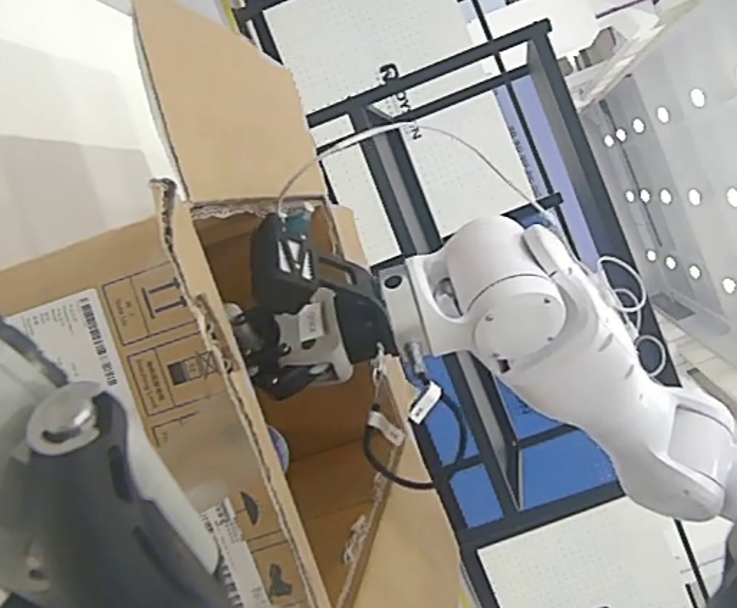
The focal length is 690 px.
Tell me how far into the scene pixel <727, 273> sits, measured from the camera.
6.19 meters
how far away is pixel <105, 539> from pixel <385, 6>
3.49 meters
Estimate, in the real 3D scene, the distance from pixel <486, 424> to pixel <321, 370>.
0.78 meters
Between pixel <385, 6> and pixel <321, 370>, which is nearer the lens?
pixel <321, 370>
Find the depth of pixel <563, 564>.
3.49 meters
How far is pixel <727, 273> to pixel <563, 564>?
3.95 meters
